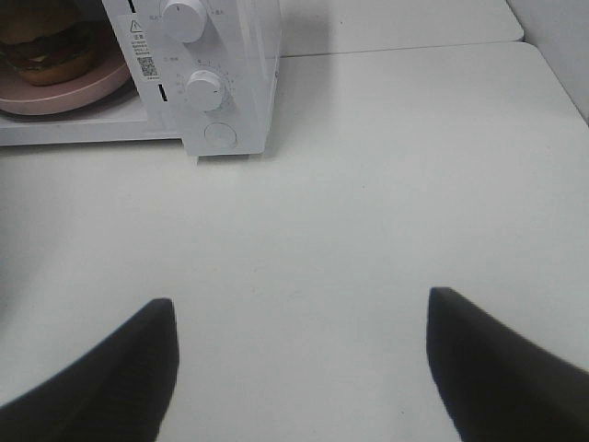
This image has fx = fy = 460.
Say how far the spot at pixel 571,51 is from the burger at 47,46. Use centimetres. Somewhere around 61.7 centimetres.
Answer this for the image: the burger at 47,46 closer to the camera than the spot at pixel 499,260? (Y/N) N
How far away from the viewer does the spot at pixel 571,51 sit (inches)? The camera is 22.6 inches from the spot at pixel 571,51.
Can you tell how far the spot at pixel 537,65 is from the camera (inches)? 24.9 inches, roughly.
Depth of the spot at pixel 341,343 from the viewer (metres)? 0.381 metres from the camera.
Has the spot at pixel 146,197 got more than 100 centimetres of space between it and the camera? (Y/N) N
